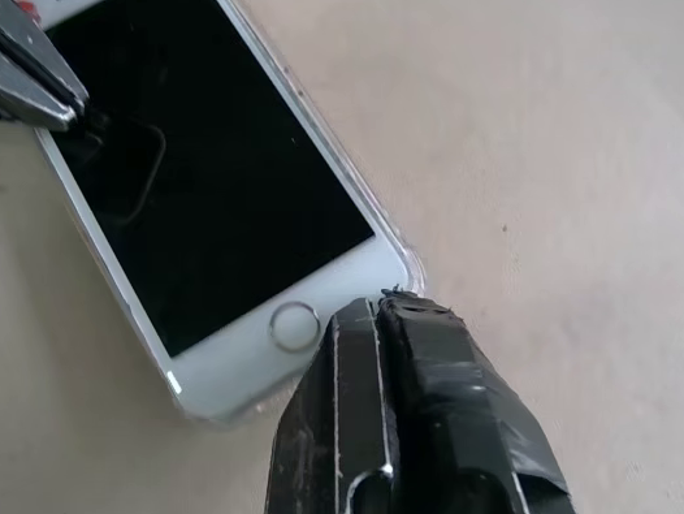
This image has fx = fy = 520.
The depth of the spot at (431, 20) is 5.0 in.
From the lens, the spot at (617, 432) is about 4.3 in away.
The estimated depth of the spot at (355, 198) from the camera is 4.2 in.
The range from the camera to the spot at (488, 162) is 4.8 in.
The camera depth at the spot at (618, 52) is 5.0 in.
In camera coordinates, the spot at (232, 229) has a depth of 4.2 in.
Measured from the camera, the spot at (180, 145) is 4.4 in away.
